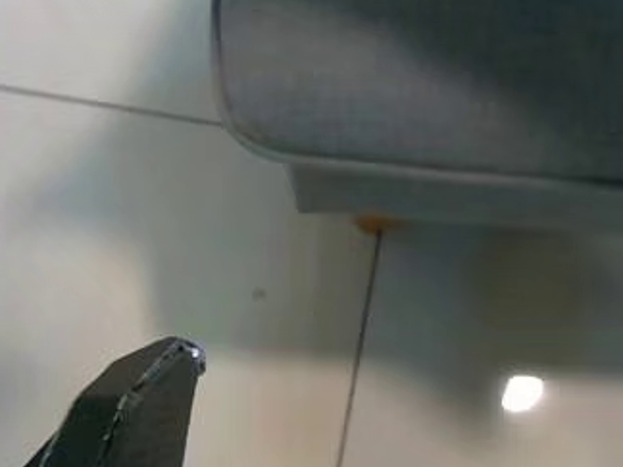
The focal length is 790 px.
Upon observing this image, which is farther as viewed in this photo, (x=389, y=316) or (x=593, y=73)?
(x=389, y=316)

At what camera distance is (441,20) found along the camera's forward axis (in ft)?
1.371

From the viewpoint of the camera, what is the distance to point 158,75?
861mm

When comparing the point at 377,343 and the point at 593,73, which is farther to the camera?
the point at 377,343

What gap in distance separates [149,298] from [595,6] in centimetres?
52.0

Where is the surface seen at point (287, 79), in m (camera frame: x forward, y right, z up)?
(0.434, -0.012, 0.082)

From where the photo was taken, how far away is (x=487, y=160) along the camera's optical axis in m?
0.417

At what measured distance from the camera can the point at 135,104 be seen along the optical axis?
852 millimetres

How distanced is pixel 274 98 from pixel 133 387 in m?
0.355

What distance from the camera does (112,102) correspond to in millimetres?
853

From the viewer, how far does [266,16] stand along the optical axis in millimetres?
436

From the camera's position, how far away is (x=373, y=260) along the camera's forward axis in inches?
30.82

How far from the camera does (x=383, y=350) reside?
74.7cm

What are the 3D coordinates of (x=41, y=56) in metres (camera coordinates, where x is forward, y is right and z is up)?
(0.867, -0.281, 0.184)

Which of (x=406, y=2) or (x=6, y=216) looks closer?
(x=406, y=2)

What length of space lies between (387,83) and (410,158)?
0.136 ft

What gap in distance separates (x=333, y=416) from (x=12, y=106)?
1.508ft

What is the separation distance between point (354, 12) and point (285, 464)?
436mm

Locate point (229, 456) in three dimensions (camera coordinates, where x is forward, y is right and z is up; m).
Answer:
(0.718, -0.074, -0.203)

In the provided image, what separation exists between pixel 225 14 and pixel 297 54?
0.147ft

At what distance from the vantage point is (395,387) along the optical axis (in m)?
0.734
